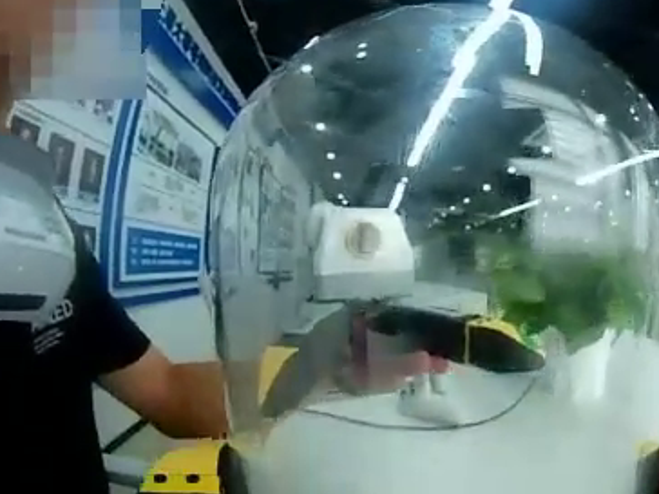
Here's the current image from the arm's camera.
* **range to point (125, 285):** 1.87 m
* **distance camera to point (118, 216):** 1.81 m
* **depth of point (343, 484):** 0.07 m
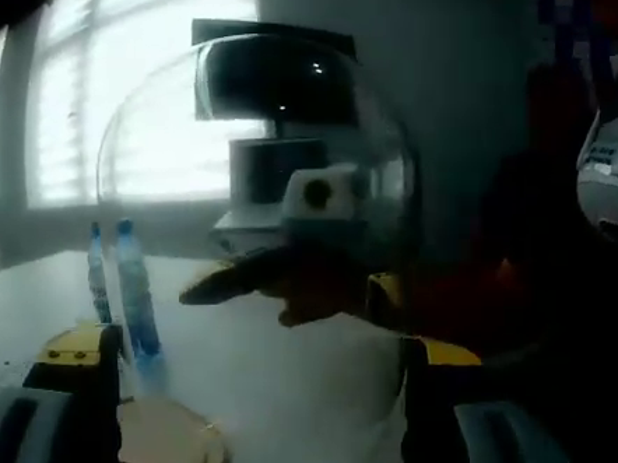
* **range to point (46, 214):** 1.44 m
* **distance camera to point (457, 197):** 1.15 m
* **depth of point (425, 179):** 1.16 m
